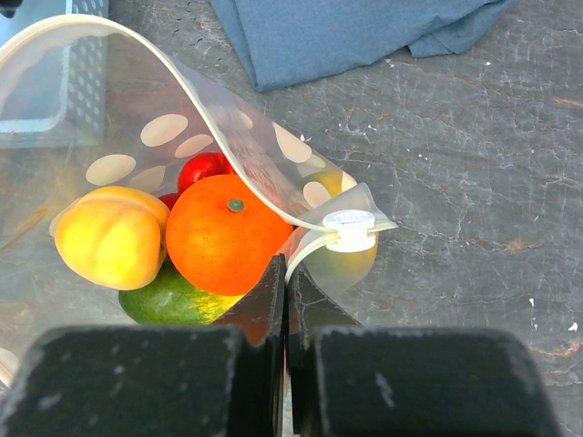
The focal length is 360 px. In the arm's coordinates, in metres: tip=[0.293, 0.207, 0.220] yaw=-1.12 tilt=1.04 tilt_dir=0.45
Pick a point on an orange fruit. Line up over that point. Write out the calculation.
Orange fruit: pixel (225, 236)
Spot straight below the gripper: (287, 267)
Error right in the picture ≈ -0.034 m
Error up in the picture ≈ 0.014 m
Picture right, in the arm's axes = (cos(yaw), sin(yaw)) = (cos(-1.12), sin(-1.12)) = (0.436, -0.900)
Picture up, in the arm's axes = (-sin(yaw), cos(yaw)) = (0.900, 0.436)
Move = error right × picture right + error up × picture up = -0.034 × (0.436, -0.900) + 0.014 × (0.900, 0.436) = (-0.002, 0.037) m
New position = tip + move = (0.293, 0.207) + (-0.002, 0.037) = (0.291, 0.244) m
Distance to move = √((-0.002)² + 0.037²) = 0.037 m
Lined up before the move (within 0.02 m)? 0.037 ≥ 0.02, so no
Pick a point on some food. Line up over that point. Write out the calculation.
Food: pixel (110, 234)
Spot straight below the gripper: (287, 267)
Error right in the picture ≈ -0.097 m
Error up in the picture ≈ 0.015 m
Picture right, in the arm's axes = (cos(yaw), sin(yaw)) = (cos(-1.12), sin(-1.12)) = (0.436, -0.900)
Picture up, in the arm's axes = (-sin(yaw), cos(yaw)) = (0.900, 0.436)
Move = error right × picture right + error up × picture up = -0.097 × (0.436, -0.900) + 0.015 × (0.900, 0.436) = (-0.029, 0.094) m
New position = tip + move = (0.293, 0.207) + (-0.029, 0.094) = (0.264, 0.301) m
Distance to move = √((-0.029)² + 0.094²) = 0.098 m
Lined up before the move (within 0.02 m)? 0.098 ≥ 0.02, so no
